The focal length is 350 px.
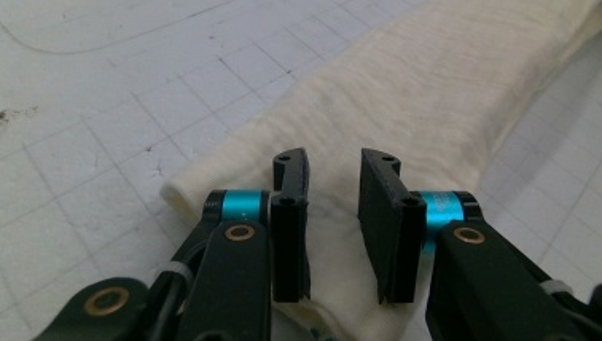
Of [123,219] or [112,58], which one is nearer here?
[123,219]

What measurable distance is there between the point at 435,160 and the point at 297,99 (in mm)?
56

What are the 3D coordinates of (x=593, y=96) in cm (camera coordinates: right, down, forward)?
(15.2, -3.8, 17.7)

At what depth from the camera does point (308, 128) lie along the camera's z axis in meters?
0.124

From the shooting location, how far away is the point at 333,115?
0.433 feet

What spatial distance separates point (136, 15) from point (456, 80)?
0.155 metres

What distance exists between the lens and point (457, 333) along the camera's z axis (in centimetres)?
6.5

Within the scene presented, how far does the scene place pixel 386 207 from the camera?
79mm

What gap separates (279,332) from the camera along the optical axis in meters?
0.087

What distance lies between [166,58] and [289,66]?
0.053 metres

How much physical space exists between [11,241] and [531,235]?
170mm

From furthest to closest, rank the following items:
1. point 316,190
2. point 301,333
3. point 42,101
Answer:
point 42,101
point 316,190
point 301,333

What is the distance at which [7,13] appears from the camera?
0.148 m

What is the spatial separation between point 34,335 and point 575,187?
193mm

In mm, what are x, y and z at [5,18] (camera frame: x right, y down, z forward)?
(-128, -66, 146)

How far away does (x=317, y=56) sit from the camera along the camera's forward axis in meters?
0.162

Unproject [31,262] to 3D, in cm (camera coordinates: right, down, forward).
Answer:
(-7.6, 2.6, 9.7)

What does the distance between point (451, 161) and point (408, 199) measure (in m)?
0.058

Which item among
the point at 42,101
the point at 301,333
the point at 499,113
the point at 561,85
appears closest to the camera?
the point at 301,333

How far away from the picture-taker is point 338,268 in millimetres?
91

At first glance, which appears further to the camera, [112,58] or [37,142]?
[112,58]

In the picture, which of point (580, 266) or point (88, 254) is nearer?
point (88, 254)

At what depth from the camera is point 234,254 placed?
0.064 m
